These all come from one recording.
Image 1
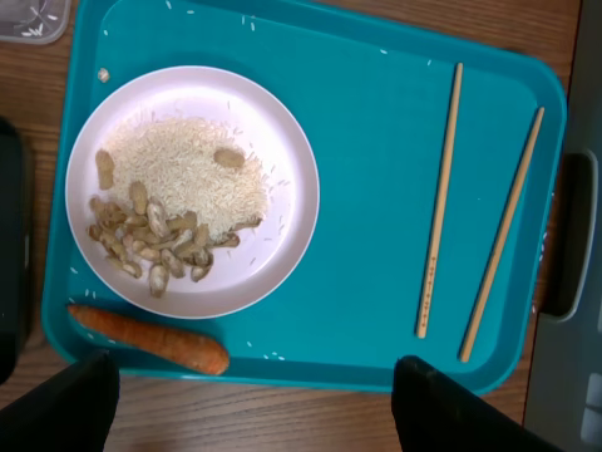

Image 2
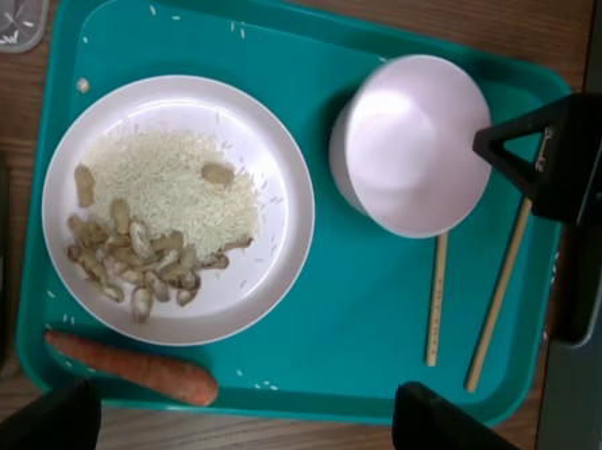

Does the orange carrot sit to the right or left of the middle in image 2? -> left
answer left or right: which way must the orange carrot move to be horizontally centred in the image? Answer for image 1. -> right
